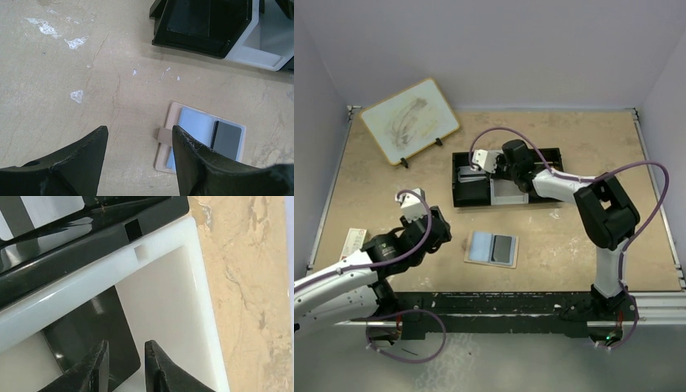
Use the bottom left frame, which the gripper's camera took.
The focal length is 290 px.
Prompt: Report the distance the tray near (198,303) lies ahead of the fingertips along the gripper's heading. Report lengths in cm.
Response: I'd say 1.5 cm.

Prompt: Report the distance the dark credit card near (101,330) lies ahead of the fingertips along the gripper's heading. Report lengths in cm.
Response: I'd say 3.2 cm.

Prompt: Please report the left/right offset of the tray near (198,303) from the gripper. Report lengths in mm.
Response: About 36 mm right, I think.

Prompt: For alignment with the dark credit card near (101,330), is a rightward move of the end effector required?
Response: No.

